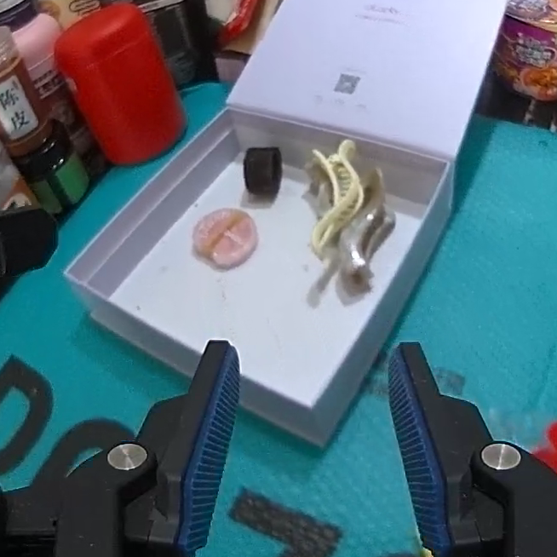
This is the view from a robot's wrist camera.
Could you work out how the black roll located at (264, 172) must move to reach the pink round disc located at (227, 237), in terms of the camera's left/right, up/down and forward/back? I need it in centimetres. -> left by 3cm / down by 5cm / back by 2cm
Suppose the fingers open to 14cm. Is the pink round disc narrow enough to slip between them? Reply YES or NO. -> YES
